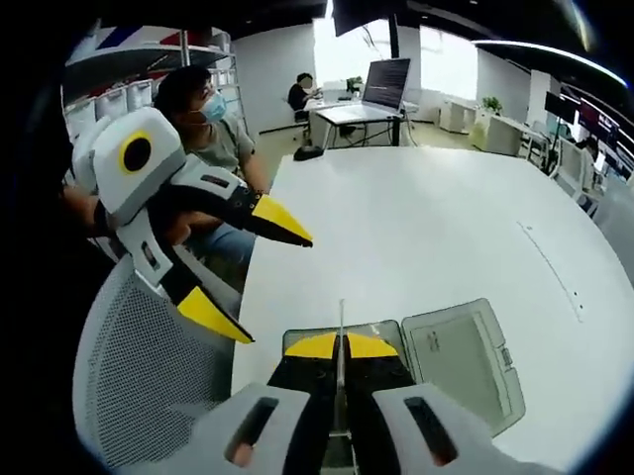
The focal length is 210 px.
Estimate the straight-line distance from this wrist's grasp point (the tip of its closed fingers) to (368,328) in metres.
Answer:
0.078

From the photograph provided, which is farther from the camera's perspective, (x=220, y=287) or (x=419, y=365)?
(x=220, y=287)

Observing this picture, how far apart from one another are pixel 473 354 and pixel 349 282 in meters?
0.190

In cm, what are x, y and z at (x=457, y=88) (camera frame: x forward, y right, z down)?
(317.7, 281.5, -349.6)

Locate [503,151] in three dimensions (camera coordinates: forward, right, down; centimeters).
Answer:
(274.0, 325.8, -172.5)

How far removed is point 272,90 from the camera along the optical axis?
341.3 cm

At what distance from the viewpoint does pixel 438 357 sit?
0.169 metres

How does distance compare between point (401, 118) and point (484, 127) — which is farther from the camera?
point (484, 127)

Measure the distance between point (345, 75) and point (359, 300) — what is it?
455.3 centimetres

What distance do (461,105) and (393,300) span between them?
15.753 feet

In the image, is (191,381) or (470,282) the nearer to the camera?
(191,381)

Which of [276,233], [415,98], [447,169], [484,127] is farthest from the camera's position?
[415,98]

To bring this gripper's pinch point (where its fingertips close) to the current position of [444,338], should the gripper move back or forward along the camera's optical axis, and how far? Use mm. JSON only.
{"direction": "forward", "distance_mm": 55}

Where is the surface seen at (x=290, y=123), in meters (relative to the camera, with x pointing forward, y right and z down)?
(3.958, -0.924, -2.573)

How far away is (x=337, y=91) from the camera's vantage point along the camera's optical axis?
2102 millimetres

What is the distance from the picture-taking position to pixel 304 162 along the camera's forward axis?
616 mm

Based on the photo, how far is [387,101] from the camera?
0.678 meters

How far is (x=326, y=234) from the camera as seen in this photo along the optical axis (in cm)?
36.6

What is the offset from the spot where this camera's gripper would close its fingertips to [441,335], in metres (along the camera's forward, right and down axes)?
(0.058, 0.103, 0.045)

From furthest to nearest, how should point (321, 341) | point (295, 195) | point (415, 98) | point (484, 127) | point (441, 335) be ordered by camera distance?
point (415, 98) → point (484, 127) → point (295, 195) → point (441, 335) → point (321, 341)

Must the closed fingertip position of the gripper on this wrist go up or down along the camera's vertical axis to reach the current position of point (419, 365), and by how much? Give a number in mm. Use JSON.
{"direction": "down", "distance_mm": 64}

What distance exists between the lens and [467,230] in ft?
1.137

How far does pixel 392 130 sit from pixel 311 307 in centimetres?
90.2

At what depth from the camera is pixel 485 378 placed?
0.461ft

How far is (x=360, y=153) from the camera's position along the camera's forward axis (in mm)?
642

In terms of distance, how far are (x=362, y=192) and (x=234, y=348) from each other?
15.49 inches

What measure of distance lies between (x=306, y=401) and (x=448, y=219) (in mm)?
412
